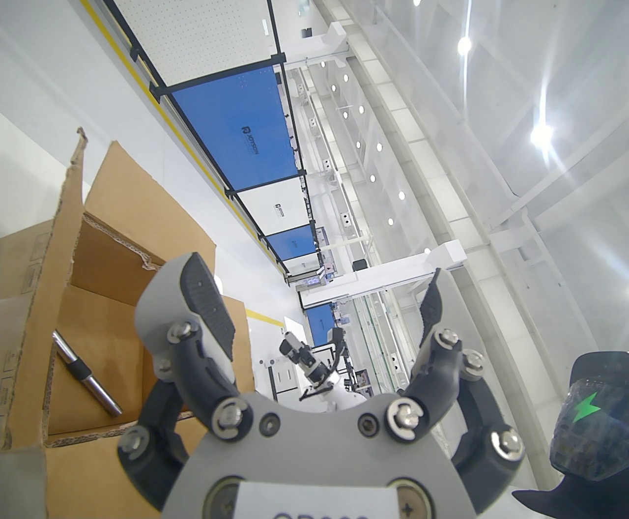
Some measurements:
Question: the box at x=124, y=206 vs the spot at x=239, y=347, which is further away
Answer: spot at x=239, y=347

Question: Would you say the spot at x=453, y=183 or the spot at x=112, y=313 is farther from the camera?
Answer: spot at x=453, y=183

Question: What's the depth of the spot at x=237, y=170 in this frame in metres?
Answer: 2.92

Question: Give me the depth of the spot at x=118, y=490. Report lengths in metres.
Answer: 0.20

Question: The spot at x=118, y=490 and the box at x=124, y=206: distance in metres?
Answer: 0.32

